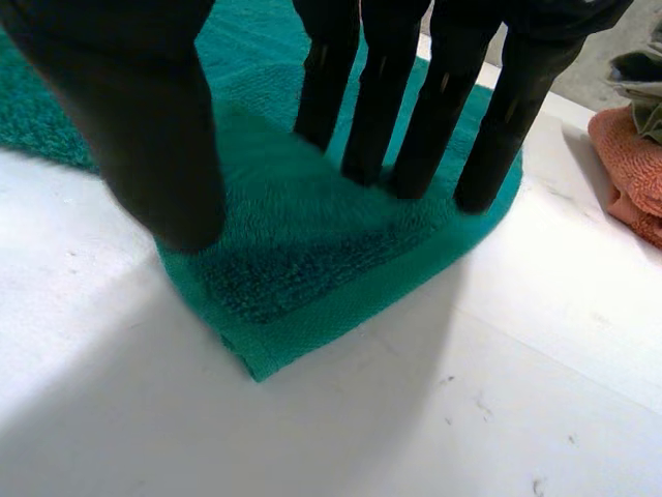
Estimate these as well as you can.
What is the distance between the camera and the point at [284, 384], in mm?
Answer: Depth: 107 mm.
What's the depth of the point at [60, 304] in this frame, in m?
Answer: About 0.105 m.
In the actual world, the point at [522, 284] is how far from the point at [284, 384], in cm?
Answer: The distance is about 11.8 cm.
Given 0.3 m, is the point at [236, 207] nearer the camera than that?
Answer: yep
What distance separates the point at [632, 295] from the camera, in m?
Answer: 0.195 m, roughly.
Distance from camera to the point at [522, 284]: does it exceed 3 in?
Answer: yep
